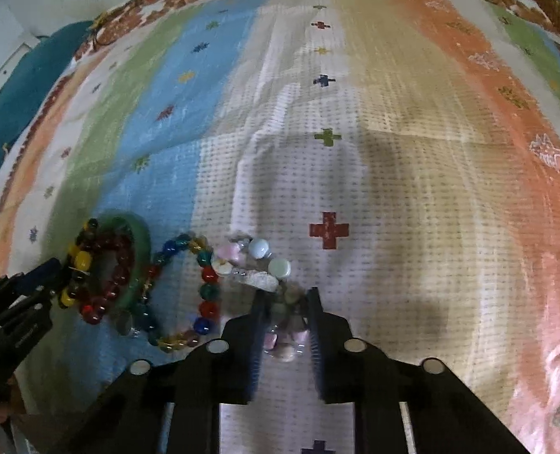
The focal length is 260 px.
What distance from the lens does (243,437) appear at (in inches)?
3.80

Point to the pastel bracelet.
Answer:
(258, 265)

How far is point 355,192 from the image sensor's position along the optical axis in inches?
5.12

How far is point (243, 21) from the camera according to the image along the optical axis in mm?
248

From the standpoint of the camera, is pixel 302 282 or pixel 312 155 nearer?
pixel 302 282

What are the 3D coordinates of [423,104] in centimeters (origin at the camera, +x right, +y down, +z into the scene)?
(9.8, -8.7, 14.4)

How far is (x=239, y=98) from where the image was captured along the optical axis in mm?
181

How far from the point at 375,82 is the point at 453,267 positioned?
140 mm

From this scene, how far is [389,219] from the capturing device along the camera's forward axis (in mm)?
121

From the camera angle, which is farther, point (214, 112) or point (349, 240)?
point (214, 112)

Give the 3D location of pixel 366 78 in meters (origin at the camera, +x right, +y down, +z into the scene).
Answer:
(0.064, -0.114, 0.163)

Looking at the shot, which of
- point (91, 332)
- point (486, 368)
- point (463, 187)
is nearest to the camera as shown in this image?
point (486, 368)

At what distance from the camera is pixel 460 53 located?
171mm

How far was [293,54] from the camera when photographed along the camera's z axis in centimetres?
19.2

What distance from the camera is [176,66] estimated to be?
0.774 feet

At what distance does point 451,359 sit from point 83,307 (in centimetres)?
23.1

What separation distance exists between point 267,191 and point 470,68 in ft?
0.760

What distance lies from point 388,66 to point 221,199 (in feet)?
0.552
